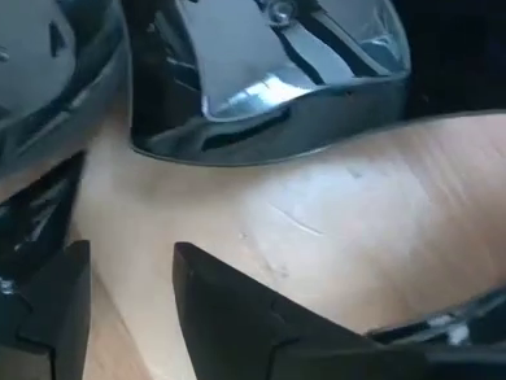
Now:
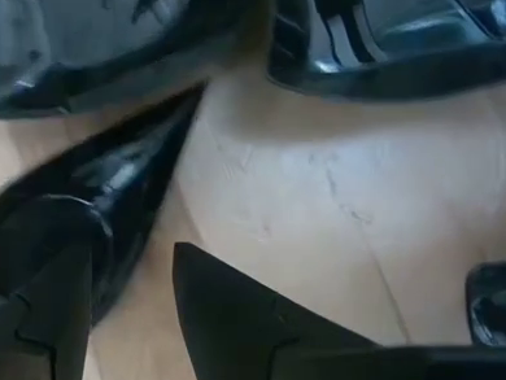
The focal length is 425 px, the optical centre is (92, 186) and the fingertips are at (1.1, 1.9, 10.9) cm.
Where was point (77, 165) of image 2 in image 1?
out of view
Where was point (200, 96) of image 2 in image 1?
[82, 165]
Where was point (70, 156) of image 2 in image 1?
out of view
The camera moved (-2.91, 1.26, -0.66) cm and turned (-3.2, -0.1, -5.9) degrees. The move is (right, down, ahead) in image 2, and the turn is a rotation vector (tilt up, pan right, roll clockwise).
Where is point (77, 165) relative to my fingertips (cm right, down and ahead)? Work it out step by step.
Same point in image 1: out of view, so can't triangulate
Depth by eye ≈ 12.6 cm
Right of the camera = (x - centre x) × depth / focal length = (77 - 92) × 12.6 / 425 = -0.4 cm
Down from the camera = (y - centre y) × depth / focal length = (165 - 186) × 12.6 / 425 = -0.6 cm
Offset = (right, down, depth) - fingertips = (-0.4, -0.6, 12.6) - (1.1, 1.9, 10.9) = (-1.5, -2.5, 1.7) cm
Would the fingertips close on that exact spot? no
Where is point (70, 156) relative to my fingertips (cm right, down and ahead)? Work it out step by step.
Same point in image 1: out of view, so can't triangulate
Depth by eye ≈ 12.8 cm
Right of the camera = (x - centre x) × depth / focal length = (70 - 92) × 12.8 / 425 = -0.7 cm
Down from the camera = (y - centre y) × depth / focal length = (156 - 186) × 12.8 / 425 = -0.9 cm
Offset = (right, down, depth) - fingertips = (-0.7, -0.9, 12.8) - (1.1, 1.9, 10.9) = (-1.8, -2.8, 1.9) cm
Would the fingertips close on that exact spot? no
